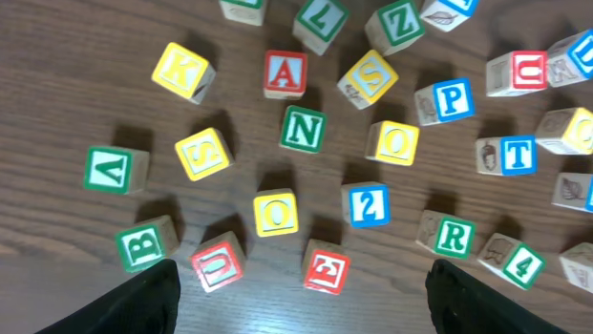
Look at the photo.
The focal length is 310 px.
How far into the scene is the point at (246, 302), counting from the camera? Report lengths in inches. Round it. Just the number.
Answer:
10
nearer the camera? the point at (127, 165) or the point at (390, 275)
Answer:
point at (127, 165)
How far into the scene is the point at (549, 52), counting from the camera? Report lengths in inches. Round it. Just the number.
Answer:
10
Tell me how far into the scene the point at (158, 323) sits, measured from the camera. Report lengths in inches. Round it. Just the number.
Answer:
3
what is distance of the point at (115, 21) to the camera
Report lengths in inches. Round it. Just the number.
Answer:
9
